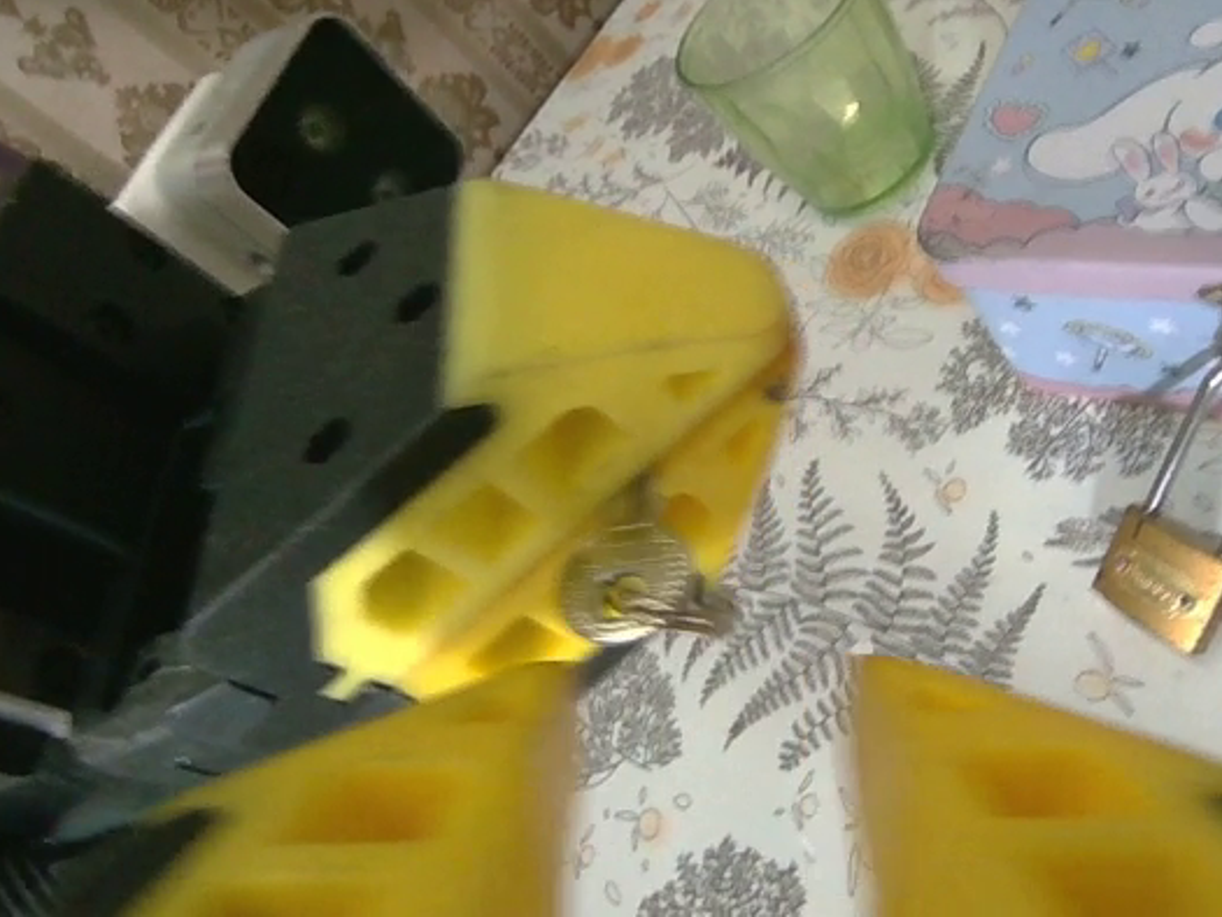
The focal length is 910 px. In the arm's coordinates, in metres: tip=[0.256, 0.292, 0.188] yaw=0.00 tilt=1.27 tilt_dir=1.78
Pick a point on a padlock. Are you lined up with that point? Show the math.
Padlock: pixel (1174, 585)
Spot straight below the gripper: below the picture
Error right in the picture ≈ 0.034 m
Error up in the picture ≈ 0.073 m
Picture right, in the arm's axes = (cos(yaw), sin(yaw)) = (cos(0.00), sin(0.00)) = (1.000, 0.000)
Picture up, in the arm's axes = (-sin(yaw), cos(yaw)) = (0.000, 1.000)
Move = error right × picture right + error up × picture up = 0.034 × (1.000, 0.000) + 0.073 × (0.000, 1.000) = (0.034, 0.073) m
New position = tip + move = (0.256, 0.292) + (0.034, 0.073) = (0.290, 0.365) m
Length of the move = √(0.034² + 0.073²) = 0.081 m
Lined up (within 0.02 m)? 0.081 ≥ 0.02, so no
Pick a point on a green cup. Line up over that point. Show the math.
Green cup: pixel (797, 57)
Spot straight below the gripper: below the picture
Error right in the picture ≈ -0.007 m
Error up in the picture ≈ 0.256 m
Picture right, in the arm's axes = (cos(yaw), sin(yaw)) = (cos(0.00), sin(0.00)) = (1.000, 0.000)
Picture up, in the arm's axes = (-sin(yaw), cos(yaw)) = (0.000, 1.000)
Move = error right × picture right + error up × picture up = -0.007 × (1.000, 0.000) + 0.256 × (0.000, 1.000) = (-0.007, 0.256) m
New position = tip + move = (0.256, 0.292) + (-0.007, 0.256) = (0.249, 0.548) m
Length of the move = √((-0.007)² + 0.256²) = 0.256 m
Lined up before moving (within 0.02 m)? 0.256 ≥ 0.02, so no
